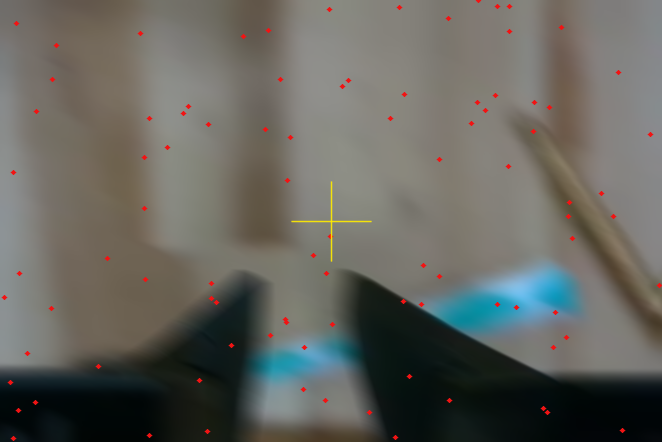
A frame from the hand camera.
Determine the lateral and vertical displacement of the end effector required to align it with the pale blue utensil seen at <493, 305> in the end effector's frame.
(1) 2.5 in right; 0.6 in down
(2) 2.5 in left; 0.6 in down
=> 1
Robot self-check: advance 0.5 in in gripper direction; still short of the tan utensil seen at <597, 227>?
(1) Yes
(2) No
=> 1
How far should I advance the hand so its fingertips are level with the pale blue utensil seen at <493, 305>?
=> 0.8 in
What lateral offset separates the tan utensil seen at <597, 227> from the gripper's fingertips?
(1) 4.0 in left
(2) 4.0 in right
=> 2
